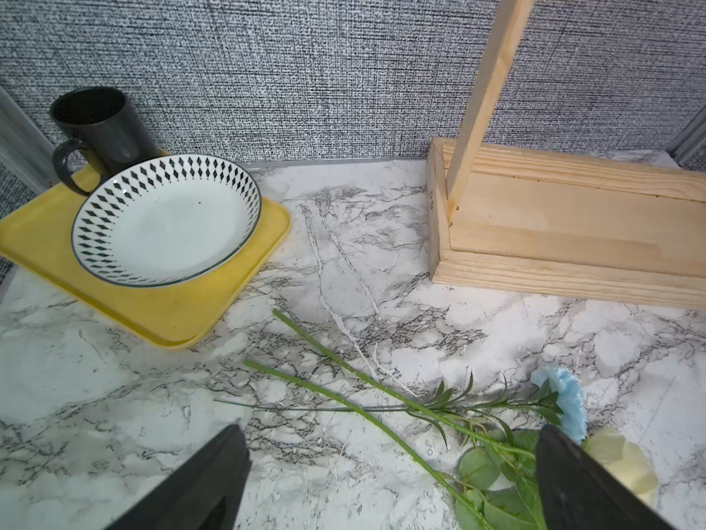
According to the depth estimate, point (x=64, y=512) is 26.4 cm from the camera.
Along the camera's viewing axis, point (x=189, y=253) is 39.1 cm out.
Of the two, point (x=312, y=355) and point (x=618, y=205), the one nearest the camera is point (x=312, y=355).
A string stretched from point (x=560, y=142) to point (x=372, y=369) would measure 57.2 cm.
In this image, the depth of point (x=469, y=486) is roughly 25.9 cm.
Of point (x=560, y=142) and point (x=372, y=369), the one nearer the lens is point (x=372, y=369).
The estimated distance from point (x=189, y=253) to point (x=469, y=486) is 39.2 cm.
